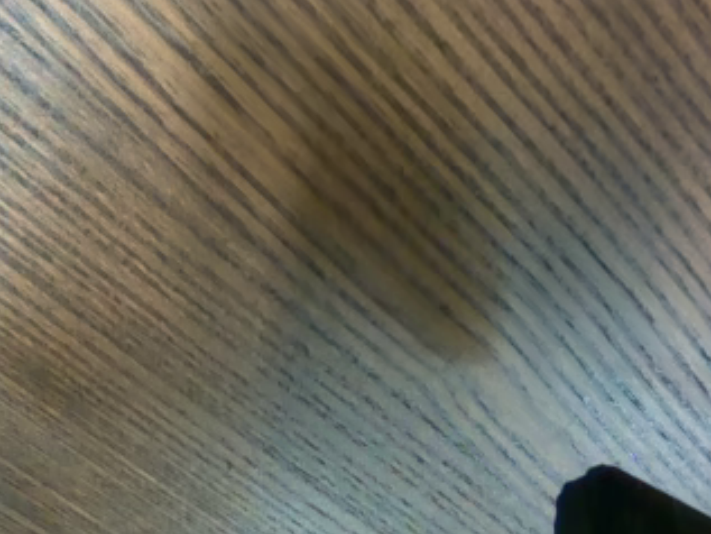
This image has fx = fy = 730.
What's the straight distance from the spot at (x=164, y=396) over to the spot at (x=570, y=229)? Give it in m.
roughly 0.07 meters
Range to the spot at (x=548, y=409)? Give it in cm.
I'd say 12 centimeters.
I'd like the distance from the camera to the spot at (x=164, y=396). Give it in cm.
Maybe 11 centimeters.
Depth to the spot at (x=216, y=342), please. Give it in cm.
11 centimeters or so.
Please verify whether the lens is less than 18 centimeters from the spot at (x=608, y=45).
Yes.
